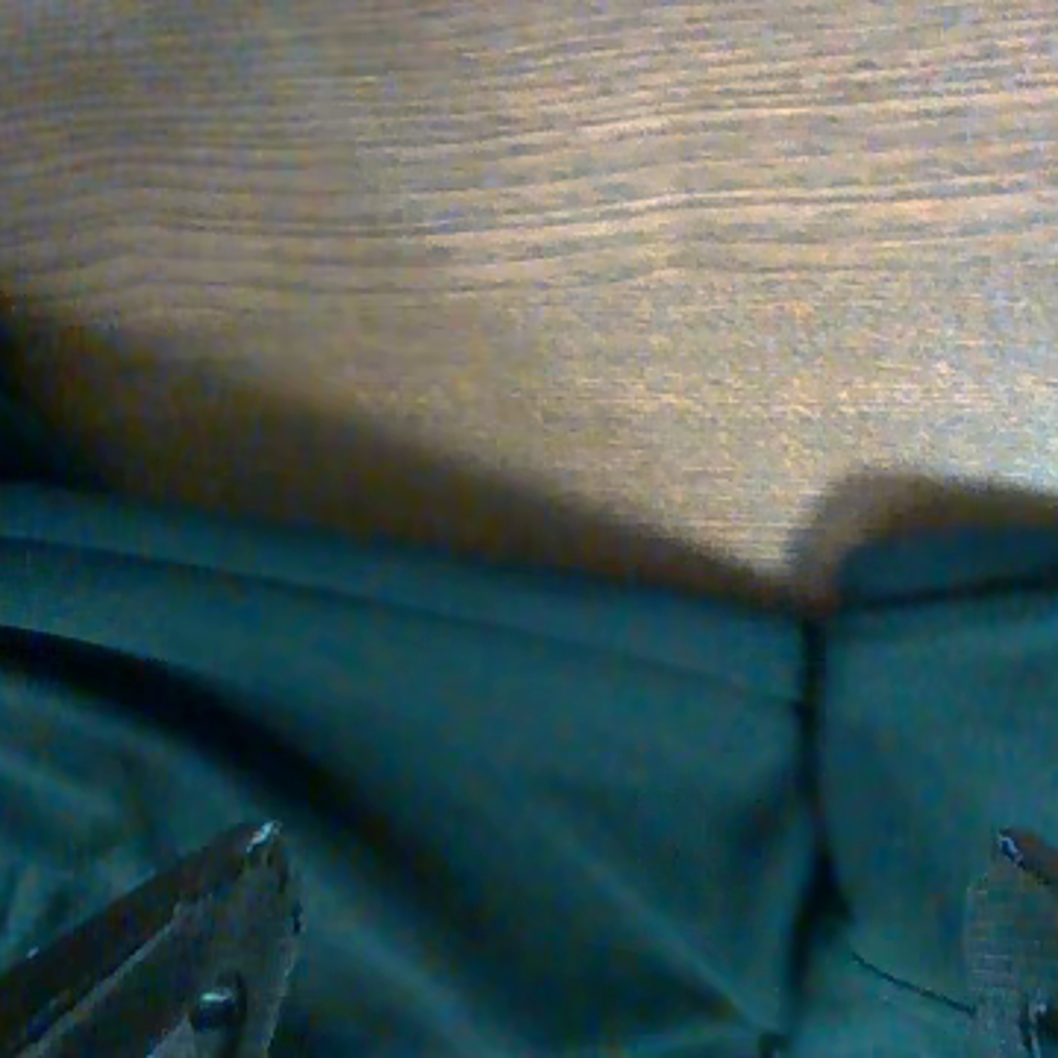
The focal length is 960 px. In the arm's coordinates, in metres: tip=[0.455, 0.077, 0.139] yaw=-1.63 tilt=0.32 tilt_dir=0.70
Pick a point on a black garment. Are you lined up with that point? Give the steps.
Black garment: pixel (642, 803)
Going straight down, the gripper lands at: (765, 555)
Offset right in the picture ≈ -0.029 m
Offset up in the picture ≈ -0.067 m
Picture right, in the arm's axes = (cos(yaw), sin(yaw)) = (cos(-1.63), sin(-1.63)) = (-0.059, -0.998)
Picture up, in the arm's axes = (-sin(yaw), cos(yaw)) = (0.998, -0.059)
Move = offset right × picture right + offset up × picture up = -0.029 × (-0.059, -0.998) + (-0.067) × (0.998, -0.059) = (-0.065, 0.033) m
Target = tip + move = (0.455, 0.077) + (-0.065, 0.033) = (0.390, 0.110) m
Length of the move = √((-0.065)² + 0.033²) = 0.073 m
Lined up (within 0.02 m)? 0.073 ≥ 0.02, so no
